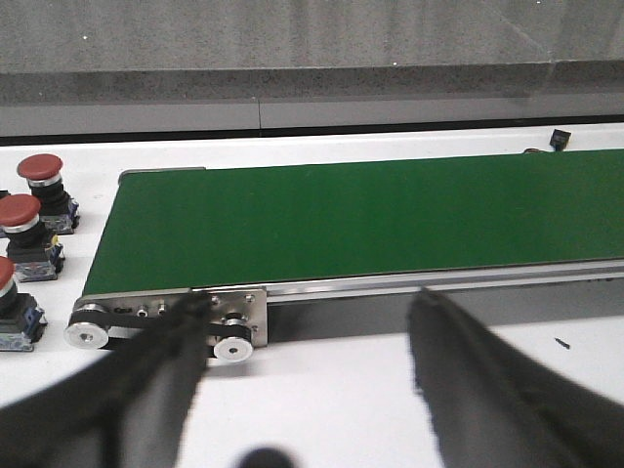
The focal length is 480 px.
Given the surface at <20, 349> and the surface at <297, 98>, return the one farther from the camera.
surface at <297, 98>
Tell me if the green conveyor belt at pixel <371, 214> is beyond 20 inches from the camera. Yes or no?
no
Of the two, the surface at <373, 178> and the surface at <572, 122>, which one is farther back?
surface at <572, 122>
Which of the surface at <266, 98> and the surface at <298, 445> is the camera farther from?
surface at <266, 98>
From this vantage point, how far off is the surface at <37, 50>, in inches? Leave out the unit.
23.3
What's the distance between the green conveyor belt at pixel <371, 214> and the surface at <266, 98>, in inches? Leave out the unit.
10.5
